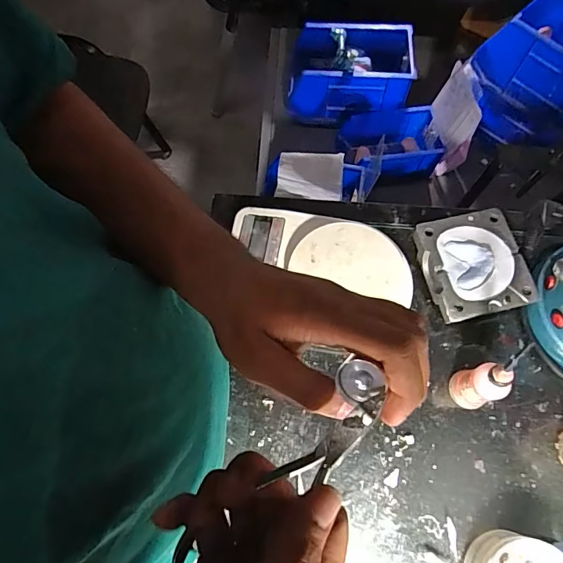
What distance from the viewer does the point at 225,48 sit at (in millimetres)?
1548

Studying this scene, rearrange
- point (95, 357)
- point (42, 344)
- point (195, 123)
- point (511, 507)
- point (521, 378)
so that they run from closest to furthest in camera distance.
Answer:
point (42, 344)
point (95, 357)
point (511, 507)
point (521, 378)
point (195, 123)

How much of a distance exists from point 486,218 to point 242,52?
1.247 metres

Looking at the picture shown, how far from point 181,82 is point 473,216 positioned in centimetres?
146.2

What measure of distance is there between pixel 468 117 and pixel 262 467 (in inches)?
27.20

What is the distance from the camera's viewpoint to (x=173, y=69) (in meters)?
1.691

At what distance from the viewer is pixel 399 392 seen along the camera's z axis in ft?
0.720

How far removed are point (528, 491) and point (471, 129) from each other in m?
0.533

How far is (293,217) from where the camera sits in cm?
57.3

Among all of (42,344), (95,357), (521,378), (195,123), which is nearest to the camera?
(42,344)

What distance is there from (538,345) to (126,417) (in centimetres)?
50.3

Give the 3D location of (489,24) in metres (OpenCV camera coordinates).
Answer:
(0.393, -0.486, 0.838)

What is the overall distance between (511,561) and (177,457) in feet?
1.338

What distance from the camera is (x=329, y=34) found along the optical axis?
812 mm

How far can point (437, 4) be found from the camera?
83.7 cm

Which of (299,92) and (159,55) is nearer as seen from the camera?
(299,92)

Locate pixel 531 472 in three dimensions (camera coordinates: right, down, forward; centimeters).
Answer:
(28.0, 21.4, 49.7)

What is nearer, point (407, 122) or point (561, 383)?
point (561, 383)

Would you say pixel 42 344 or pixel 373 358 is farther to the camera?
pixel 373 358

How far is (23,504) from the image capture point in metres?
0.171

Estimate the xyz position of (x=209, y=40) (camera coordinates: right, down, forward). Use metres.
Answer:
(-0.258, -0.860, 1.578)

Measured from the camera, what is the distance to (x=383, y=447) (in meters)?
0.501

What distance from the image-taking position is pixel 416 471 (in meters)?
0.494
